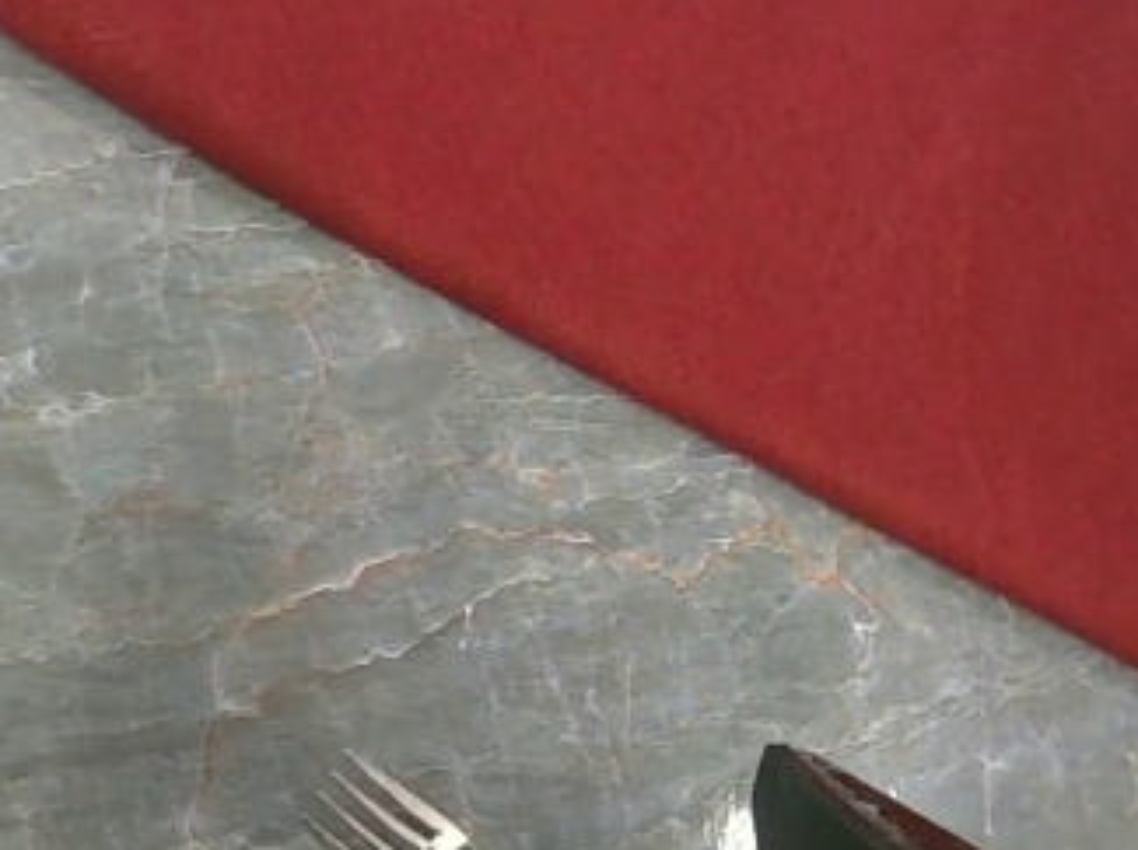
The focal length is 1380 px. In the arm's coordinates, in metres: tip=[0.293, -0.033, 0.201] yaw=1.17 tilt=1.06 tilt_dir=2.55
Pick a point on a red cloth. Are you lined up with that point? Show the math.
Red cloth: pixel (866, 110)
Going straight down, the gripper lands at: (113, 803)
Gap right in the image: about 0.225 m
Gap up in the image: about 0.214 m
Image right, in the arm's axes = (cos(yaw), sin(yaw)) = (cos(1.17), sin(1.17)) = (0.390, 0.921)
Image up, in the arm's axes = (-sin(yaw), cos(yaw)) = (-0.921, 0.390)
Move = gap right * image right + gap up * image up = 0.225 * (0.390, 0.921) + 0.214 * (-0.921, 0.390) = (-0.109, 0.291) m
Goal = tip + move = (0.293, -0.033) + (-0.109, 0.291) = (0.184, 0.258) m
Distance to move = sqrt((-0.109)^2 + 0.291^2) = 0.311 m
Lined up (within 0.02 m)? 0.311 >= 0.02, so no
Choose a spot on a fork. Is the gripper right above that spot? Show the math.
Fork: pixel (421, 837)
Going straight down, the gripper lands at: (113, 803)
Gap right in the image: about 0.079 m
Gap up in the image: about -0.009 m
Image right, in the arm's axes = (cos(yaw), sin(yaw)) = (cos(1.17), sin(1.17)) = (0.390, 0.921)
Image up, in the arm's axes = (-sin(yaw), cos(yaw)) = (-0.921, 0.390)
Move = gap right * image right + gap up * image up = 0.079 * (0.390, 0.921) + (-0.009) * (-0.921, 0.390) = (0.039, 0.069) m
Goal = tip + move = (0.293, -0.033) + (0.039, 0.069) = (0.332, 0.036) m
Distance to move = sqrt(0.039^2 + 0.069^2) = 0.079 m
Lined up (within 0.02 m)? 0.079 >= 0.02, so no
